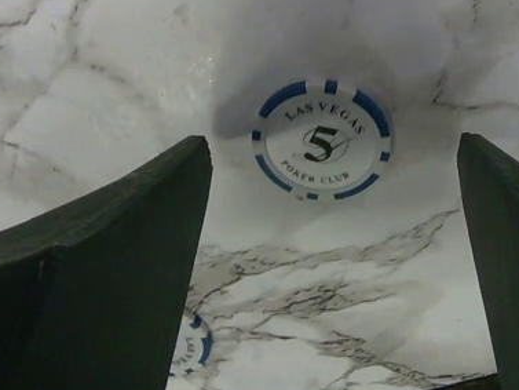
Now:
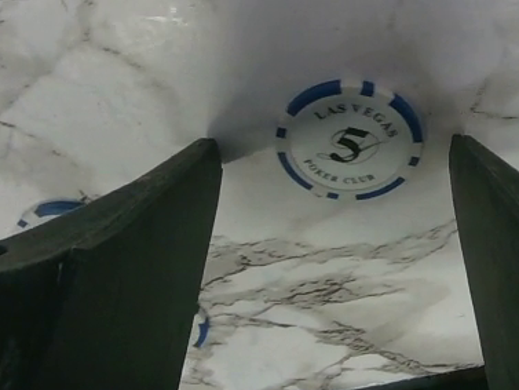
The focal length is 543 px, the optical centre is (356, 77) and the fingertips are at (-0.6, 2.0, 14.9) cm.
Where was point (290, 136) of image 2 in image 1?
[265, 138]
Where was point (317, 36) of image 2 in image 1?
[279, 39]
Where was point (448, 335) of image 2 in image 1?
[448, 342]
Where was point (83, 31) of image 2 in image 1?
[71, 50]
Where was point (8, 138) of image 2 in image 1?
[13, 158]
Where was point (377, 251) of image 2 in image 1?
[365, 253]
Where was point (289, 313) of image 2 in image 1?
[288, 324]
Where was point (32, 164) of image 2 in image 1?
[36, 182]
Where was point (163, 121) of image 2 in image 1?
[148, 132]
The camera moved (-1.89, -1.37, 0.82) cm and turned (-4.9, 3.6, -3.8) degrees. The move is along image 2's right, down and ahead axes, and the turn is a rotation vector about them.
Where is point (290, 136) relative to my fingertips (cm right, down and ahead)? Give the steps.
In image 1: (265, 138)
Lens distortion: small
Without the rotation = (265, 138) rotated by (4.9, -3.6, 3.8) degrees = (228, 84)
Shift in x = 228 - 290 = -62 px
Pixels from centre = 228 - 356 = -128 px
Depth = (focal length · move right - pixels from centre · move ahead) / shift = (543 · (-1.89) - (-128) · 0.82) / (-62) = (-1026.27 - (-104.96)) / (-62) = -921.31 / (-62) = 14.9 cm
Right of the camera = (x - centre x) · depth / focal length = (290 - 356) · 14.9 / 543 = -1.8 cm
Down from the camera = (y - centre y) · depth / focal length = (136 - 77) · 14.9 / 543 = 1.6 cm
Offset = (right, down, depth) - fingertips = (-1.8, 1.6, 14.9) - (-0.6, 2.0, 14.9) = (-1.2, -0.4, 0.0) cm
Between the fingers? yes
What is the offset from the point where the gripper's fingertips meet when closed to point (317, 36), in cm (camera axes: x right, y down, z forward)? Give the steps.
In image 1: (279, 39)
Lens distortion: small
Without the rotation = (279, 39) rotated by (4.9, -3.6, 3.8) degrees = (247, -15)
Shift in x = 247 - 317 = -70 px
Pixels from centre = 247 - 356 = -109 px
Depth = (focal length · move right - pixels from centre · move ahead) / shift = (543 · (-1.89) - (-109) · 0.82) / (-70) = (-1026.27 - (-89.38)) / (-70) = -936.89 / (-70) = 13.4 cm
Right of the camera = (x - centre x) · depth / focal length = (317 - 356) · 13.4 / 543 = -1.0 cm
Down from the camera = (y - centre y) · depth / focal length = (36 - 77) · 13.4 / 543 = -1.0 cm
Offset = (right, down, depth) - fingertips = (-1.0, -1.0, 13.4) - (-0.6, 2.0, 14.9) = (-0.4, -3.0, -1.5) cm
Between the fingers? no
